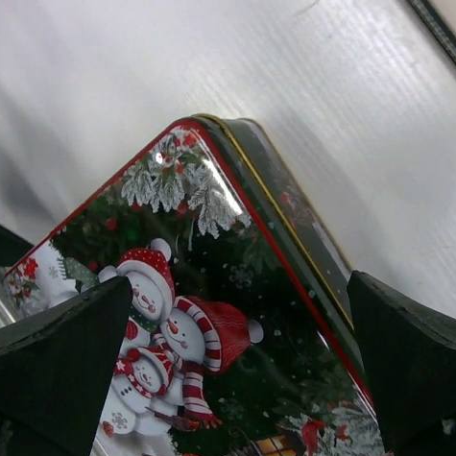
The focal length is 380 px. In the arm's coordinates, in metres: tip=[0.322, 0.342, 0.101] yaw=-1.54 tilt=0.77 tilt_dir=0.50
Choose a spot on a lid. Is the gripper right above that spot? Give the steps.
Lid: pixel (239, 288)
Where the gripper would land: (248, 275)
Error right in the image: about -0.004 m
Error up in the image: about -0.006 m
Image right, in the arm's axes = (cos(yaw), sin(yaw)) = (cos(-1.54), sin(-1.54)) = (0.031, -1.000)
Image up, in the arm's axes = (-sin(yaw), cos(yaw)) = (1.000, 0.031)
Move = error right * image right + error up * image up = -0.004 * (0.031, -1.000) + (-0.006) * (1.000, 0.031) = (-0.006, 0.004) m
New position = tip + move = (0.322, 0.342) + (-0.006, 0.004) = (0.316, 0.346) m
Length of the move = sqrt((-0.006)^2 + 0.004^2) = 0.007 m
Lined up (within 0.02 m)? 0.007 < 0.02, so yes
